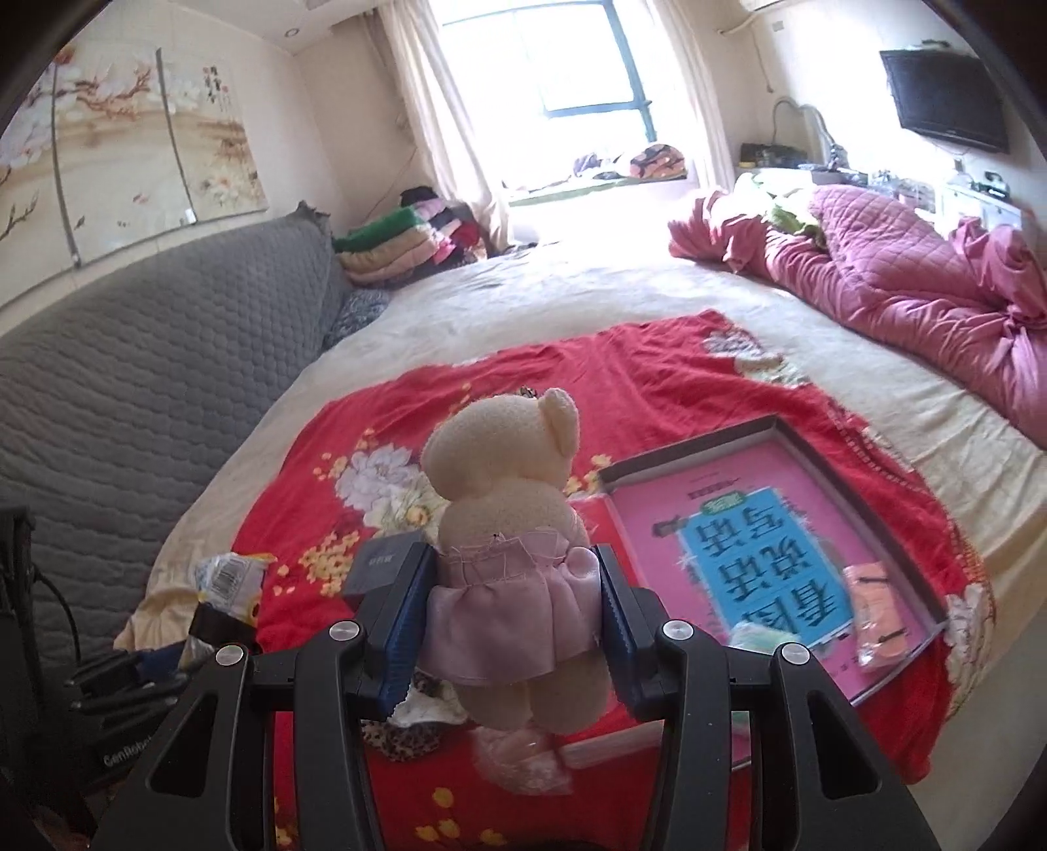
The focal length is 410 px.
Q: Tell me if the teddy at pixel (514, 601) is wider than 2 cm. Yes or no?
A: Yes.
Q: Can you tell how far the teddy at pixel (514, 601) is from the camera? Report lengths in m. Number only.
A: 0.091
